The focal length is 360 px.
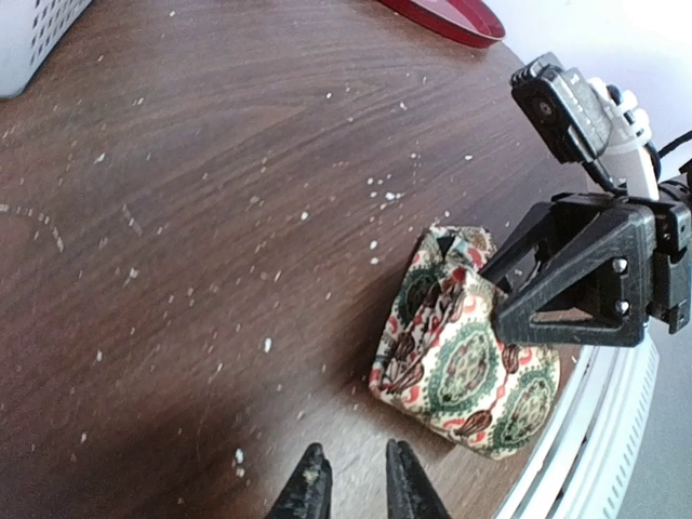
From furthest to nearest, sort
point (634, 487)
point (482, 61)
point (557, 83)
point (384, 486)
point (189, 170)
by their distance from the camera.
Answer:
point (482, 61) > point (634, 487) > point (189, 170) > point (384, 486) > point (557, 83)

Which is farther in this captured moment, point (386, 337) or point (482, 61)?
point (482, 61)

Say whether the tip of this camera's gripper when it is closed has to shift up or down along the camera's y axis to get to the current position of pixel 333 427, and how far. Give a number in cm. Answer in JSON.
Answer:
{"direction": "down", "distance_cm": 1.8}

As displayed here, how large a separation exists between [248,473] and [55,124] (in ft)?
0.682

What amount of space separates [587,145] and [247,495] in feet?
0.706

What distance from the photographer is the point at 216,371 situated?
0.142m

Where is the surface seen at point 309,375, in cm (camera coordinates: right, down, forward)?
(-2.1, 4.8, 15.8)

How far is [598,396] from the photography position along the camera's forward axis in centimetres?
24.0

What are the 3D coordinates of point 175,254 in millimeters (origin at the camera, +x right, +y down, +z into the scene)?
(-83, -7, 153)

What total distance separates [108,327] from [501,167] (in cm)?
31.5

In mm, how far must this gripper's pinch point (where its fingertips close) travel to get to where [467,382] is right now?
66

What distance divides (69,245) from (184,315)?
0.066 meters

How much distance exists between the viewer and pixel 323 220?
0.642 ft

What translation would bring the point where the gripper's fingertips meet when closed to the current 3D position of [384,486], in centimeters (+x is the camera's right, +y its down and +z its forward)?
(1.2, 4.9, 5.6)

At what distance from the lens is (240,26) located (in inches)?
9.37

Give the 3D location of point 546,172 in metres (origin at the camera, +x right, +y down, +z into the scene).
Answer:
(0.203, -0.104, 0.343)

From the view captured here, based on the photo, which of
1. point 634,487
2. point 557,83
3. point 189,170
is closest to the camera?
point 557,83

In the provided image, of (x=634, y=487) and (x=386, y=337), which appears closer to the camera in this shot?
(x=386, y=337)

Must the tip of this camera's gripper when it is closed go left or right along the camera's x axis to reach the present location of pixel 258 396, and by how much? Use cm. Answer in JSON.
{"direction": "left", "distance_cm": 4.2}

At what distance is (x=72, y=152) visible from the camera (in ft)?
0.477

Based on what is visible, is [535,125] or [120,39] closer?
[535,125]

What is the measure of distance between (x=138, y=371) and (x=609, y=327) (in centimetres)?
20.8

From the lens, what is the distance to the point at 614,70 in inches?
16.45

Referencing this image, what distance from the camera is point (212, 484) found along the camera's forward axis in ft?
0.397

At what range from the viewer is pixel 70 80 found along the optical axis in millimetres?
158

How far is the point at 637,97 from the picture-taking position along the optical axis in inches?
16.14

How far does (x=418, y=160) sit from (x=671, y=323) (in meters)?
0.195
